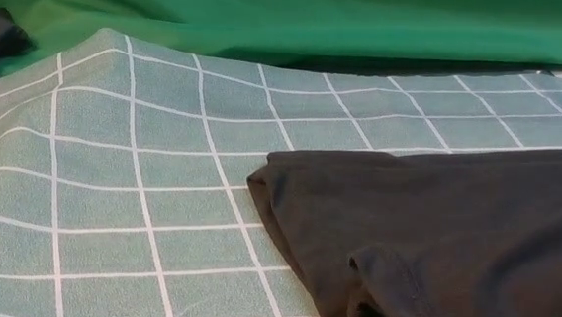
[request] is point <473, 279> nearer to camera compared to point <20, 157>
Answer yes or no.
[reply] yes
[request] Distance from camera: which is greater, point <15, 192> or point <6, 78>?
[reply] point <6, 78>
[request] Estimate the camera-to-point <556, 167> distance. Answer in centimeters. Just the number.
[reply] 55
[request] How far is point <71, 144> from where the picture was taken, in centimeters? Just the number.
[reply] 50
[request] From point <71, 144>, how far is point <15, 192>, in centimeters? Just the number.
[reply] 6
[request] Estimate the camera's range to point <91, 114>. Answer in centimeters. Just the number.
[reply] 52
